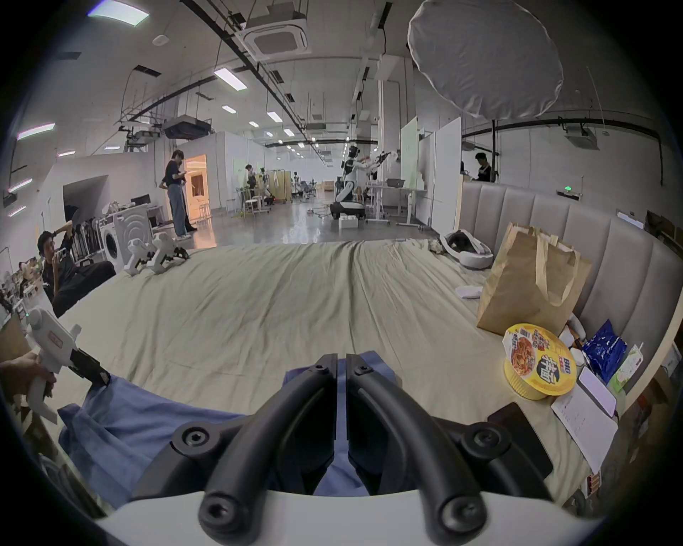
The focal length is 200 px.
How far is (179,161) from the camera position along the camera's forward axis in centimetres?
259.4

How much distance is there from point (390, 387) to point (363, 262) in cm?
68.6

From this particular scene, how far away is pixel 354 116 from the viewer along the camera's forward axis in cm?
577.7

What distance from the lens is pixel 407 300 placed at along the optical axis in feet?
1.69

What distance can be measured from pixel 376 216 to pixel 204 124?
6.67 m

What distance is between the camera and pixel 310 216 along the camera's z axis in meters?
4.67

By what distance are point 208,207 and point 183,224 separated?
11.388 ft

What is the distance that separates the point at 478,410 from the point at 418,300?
32.4 cm

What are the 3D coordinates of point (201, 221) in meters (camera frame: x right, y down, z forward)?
(-4.176, -1.560, 4.987)

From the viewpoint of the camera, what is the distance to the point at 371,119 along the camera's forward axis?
5687mm

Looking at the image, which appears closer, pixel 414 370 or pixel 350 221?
pixel 414 370

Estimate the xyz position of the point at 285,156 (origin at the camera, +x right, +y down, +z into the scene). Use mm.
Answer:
(-1952, -4083, 6125)

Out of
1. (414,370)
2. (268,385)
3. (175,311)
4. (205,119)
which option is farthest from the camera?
(205,119)

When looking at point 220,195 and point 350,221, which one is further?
point 220,195

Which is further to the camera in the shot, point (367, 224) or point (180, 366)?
point (367, 224)

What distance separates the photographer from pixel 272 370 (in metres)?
0.31

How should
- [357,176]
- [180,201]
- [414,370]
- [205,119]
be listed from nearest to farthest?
[414,370], [180,201], [357,176], [205,119]

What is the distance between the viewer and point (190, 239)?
3.26 meters

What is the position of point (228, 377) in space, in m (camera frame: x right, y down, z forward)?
(-0.196, 0.180, 0.287)

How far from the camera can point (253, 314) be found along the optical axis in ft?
1.50

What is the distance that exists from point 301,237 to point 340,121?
5.69 meters

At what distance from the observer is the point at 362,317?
0.45 metres

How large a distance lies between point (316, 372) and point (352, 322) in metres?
0.36
